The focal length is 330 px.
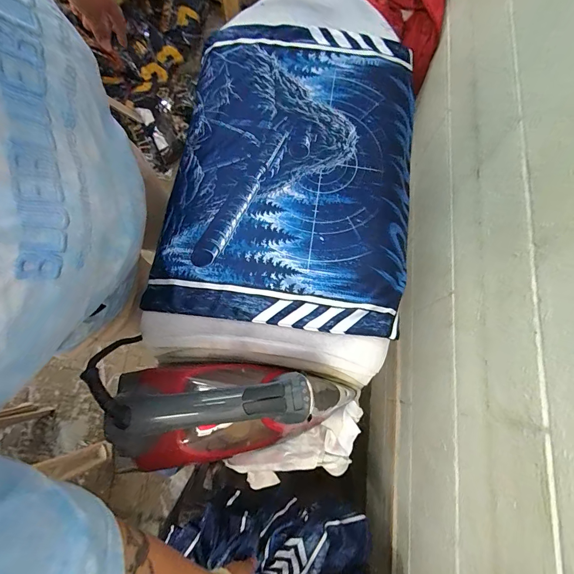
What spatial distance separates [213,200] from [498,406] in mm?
489

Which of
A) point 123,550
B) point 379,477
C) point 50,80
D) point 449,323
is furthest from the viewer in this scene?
point 379,477

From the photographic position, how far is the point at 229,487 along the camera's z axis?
2.651ft

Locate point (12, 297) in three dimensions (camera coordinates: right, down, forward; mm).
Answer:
(-158, 6, 190)

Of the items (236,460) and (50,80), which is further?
(236,460)

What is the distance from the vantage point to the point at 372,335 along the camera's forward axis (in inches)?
17.14

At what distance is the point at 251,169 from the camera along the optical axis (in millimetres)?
494

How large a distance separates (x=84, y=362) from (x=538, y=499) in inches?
51.64

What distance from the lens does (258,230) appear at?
0.470 m

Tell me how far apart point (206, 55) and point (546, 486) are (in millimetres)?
779

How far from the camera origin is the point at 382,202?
0.488 meters

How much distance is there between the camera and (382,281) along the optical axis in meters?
0.462

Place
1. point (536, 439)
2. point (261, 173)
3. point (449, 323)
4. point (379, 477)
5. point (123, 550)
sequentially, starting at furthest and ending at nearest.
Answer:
1. point (379, 477)
2. point (449, 323)
3. point (261, 173)
4. point (536, 439)
5. point (123, 550)

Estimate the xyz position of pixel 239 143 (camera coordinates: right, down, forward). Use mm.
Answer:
(-73, -220, 510)

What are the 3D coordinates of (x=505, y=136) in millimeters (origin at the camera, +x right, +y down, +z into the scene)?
(340, -234, 515)

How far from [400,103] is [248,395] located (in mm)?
502

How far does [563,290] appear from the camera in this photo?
1.181ft

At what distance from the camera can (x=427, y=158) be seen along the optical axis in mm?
818

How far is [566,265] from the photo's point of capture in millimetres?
362

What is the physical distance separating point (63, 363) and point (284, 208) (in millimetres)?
1128

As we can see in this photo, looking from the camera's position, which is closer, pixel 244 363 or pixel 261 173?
pixel 244 363

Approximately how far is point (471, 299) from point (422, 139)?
47.4 centimetres

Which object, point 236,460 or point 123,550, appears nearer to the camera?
point 123,550
